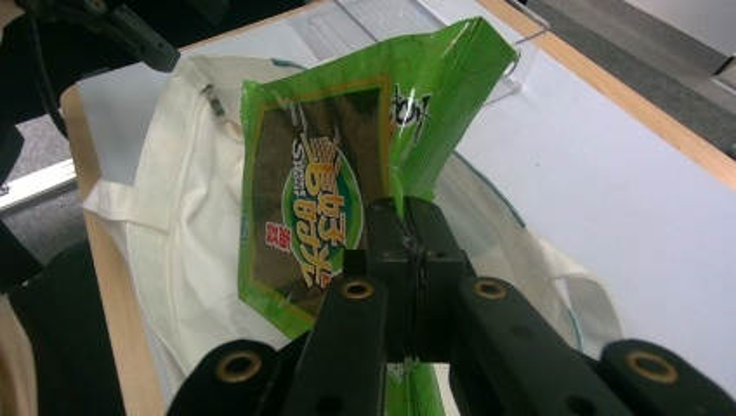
1. Is the surface at (106,293) more in the foreground than the surface at (223,252)? Write 1 for yes and 0 for no.
0
2. How far into the scene is the surface at (210,77), counting from the camera?
11.8 inches.
3. the surface at (561,84) vs the surface at (724,137), which is further away
The surface at (724,137).
4. From the camera's point of view, is the surface at (563,189) more than 20 inches away? Write 1 for yes and 0 for no.
0
5. Does the surface at (72,195) fall at a range of less than 80 inches from the camera? Write 1 for yes and 0 for no.
1
